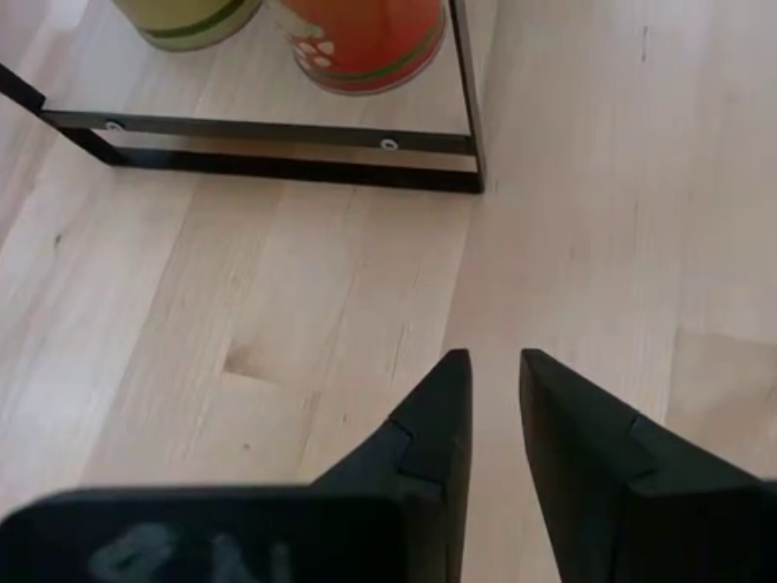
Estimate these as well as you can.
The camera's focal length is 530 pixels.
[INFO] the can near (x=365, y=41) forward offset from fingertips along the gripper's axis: 11.2 cm.
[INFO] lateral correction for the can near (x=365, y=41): Left.
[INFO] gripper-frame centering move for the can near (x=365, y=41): Left: 4.2 cm; up: 7.4 cm.
